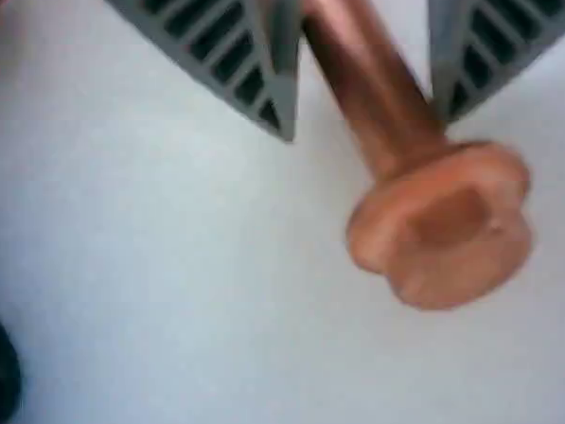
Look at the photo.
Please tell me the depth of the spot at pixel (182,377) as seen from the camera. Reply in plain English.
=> Measured from the camera, the spot at pixel (182,377) is 15.0 cm away.
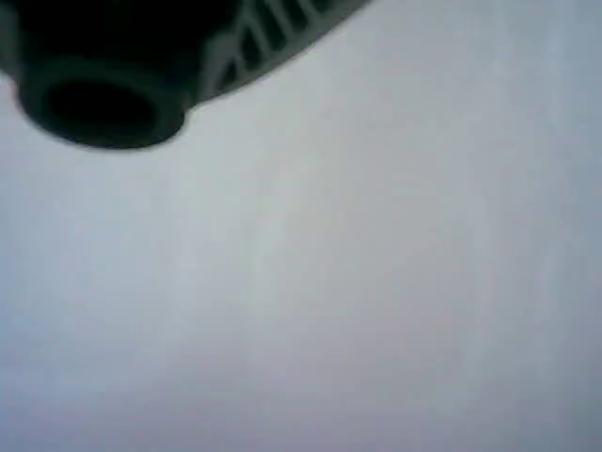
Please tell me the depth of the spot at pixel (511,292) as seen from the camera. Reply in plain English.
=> Measured from the camera, the spot at pixel (511,292) is 22.5 cm away.
